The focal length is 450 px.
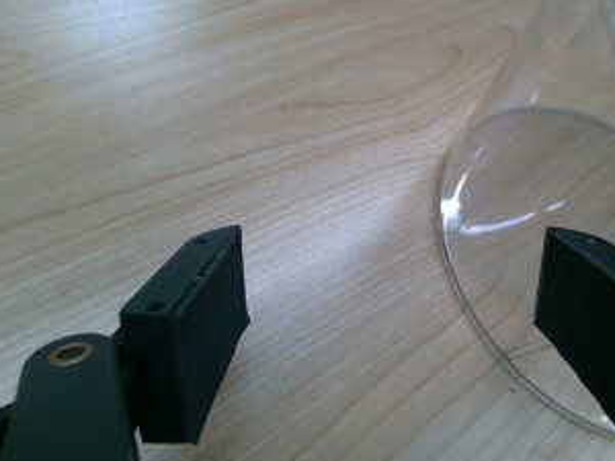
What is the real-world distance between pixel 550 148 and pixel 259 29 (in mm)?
134

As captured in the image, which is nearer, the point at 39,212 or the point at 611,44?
the point at 39,212

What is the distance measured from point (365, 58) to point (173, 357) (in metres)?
0.160

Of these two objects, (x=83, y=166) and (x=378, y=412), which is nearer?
(x=378, y=412)

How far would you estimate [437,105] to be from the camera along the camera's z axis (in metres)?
0.184

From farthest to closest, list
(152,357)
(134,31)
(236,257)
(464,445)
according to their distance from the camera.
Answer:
1. (134,31)
2. (464,445)
3. (236,257)
4. (152,357)

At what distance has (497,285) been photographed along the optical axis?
14.9cm

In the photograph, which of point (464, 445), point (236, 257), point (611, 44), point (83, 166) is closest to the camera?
point (236, 257)

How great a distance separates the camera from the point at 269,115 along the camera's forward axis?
6.54 inches

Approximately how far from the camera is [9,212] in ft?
0.440

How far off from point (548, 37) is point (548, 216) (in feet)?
0.383

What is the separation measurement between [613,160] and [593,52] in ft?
0.251

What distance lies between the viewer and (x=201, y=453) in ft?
0.373

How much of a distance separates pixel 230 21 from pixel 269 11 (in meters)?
0.019

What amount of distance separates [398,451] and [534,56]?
0.647 feet

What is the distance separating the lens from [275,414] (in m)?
0.120

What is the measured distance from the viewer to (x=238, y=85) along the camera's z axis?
17.0 cm

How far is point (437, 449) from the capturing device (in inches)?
4.80

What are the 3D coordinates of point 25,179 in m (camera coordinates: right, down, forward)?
(-0.082, -0.015, 0.139)

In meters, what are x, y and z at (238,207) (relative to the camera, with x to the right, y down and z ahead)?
(-0.022, -0.007, 0.147)

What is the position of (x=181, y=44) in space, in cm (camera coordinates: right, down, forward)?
(-4.7, -7.1, 17.4)

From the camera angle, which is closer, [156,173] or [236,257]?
[236,257]

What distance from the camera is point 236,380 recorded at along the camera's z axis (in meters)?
0.123
